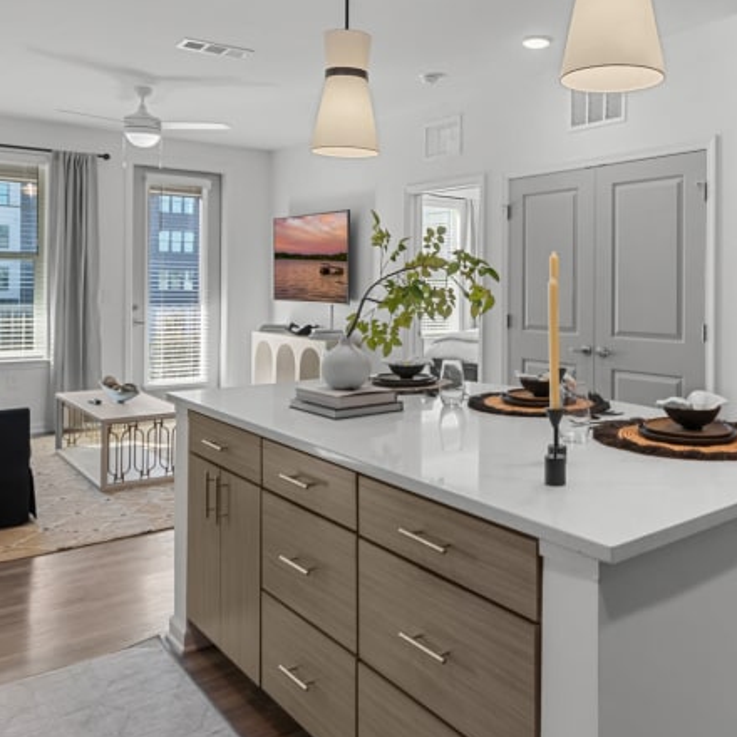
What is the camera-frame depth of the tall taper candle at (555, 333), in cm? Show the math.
Edges: (553, 252), (556, 414)
Actual size across the view ≈ 32.0 cm
Size in the image = sqrt((556 - 553)^2 + (414 - 252)^2) = 162 px
Focal length ≈ 810 px
Depth = focal length * actual size / size in the image = 810 * 32.0 / 162 = 160.0 cm
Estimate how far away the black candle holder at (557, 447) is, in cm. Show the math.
Edges: (557, 408), (554, 487)
Actual size across the view ≈ 15.3 cm
Size in the image = sqrt((557 - 554)^2 + (487 - 408)^2) = 79 px
Depth = focal length * actual size / size in the image = 810 * 15.3 / 79 = 156.9 cm
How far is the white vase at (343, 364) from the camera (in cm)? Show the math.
Edges: (346, 338), (346, 391)
Actual size across the view ≈ 15.7 cm
Size in the image = 391 - 338 = 53 px
Depth = focal length * actual size / size in the image = 810 * 15.7 / 53 = 239.9 cm
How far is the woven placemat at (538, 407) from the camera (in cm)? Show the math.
Edges: (467, 400), (591, 411)
Actual size across the view ≈ 36.8 cm
Size in the image = sqrt((591 - 467)^2 + (411 - 400)^2) = 124 px
Depth = focal length * actual size / size in the image = 810 * 36.8 / 124 = 240.4 cm
